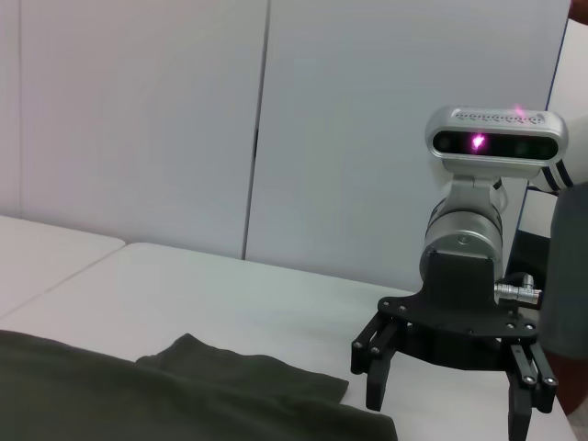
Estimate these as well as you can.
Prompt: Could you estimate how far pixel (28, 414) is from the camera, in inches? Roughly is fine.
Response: 18 inches

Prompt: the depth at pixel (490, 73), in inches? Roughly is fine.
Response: 30 inches

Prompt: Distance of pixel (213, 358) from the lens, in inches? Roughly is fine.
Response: 22 inches

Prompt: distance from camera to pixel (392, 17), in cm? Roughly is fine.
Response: 75 centimetres

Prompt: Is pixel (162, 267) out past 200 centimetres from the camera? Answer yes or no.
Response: no

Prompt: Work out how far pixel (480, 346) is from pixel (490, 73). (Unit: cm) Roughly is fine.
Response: 52 centimetres

